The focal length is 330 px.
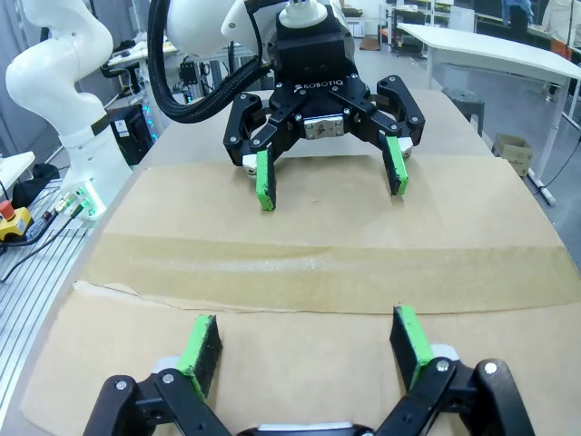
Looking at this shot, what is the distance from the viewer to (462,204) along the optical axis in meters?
0.240

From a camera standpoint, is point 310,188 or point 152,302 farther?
point 310,188

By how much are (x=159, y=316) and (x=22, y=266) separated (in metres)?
0.642

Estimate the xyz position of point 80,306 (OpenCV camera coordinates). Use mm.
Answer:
(-129, 49, 165)

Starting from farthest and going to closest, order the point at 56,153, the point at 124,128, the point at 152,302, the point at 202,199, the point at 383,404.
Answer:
the point at 56,153 → the point at 124,128 → the point at 202,199 → the point at 152,302 → the point at 383,404

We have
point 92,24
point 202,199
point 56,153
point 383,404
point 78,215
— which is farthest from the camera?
point 56,153

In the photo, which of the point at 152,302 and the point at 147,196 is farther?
the point at 147,196

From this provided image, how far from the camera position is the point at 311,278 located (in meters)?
0.180

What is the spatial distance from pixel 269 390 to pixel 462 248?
0.520 ft

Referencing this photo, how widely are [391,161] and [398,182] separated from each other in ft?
0.059

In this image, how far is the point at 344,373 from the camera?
0.452ft

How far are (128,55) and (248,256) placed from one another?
222.7cm

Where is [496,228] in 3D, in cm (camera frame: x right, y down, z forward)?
(15.3, 0.3, 21.9)

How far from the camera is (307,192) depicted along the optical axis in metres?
0.264

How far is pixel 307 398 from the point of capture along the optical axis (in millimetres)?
130

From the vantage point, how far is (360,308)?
0.540 ft

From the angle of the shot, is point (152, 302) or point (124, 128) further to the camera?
point (124, 128)

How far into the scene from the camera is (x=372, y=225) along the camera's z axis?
0.761ft

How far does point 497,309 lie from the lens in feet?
0.514

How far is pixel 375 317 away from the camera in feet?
0.525

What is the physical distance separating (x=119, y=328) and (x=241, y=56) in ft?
6.724

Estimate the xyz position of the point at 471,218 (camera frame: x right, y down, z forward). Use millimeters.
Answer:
(136, -5, 229)

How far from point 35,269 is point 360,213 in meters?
0.662
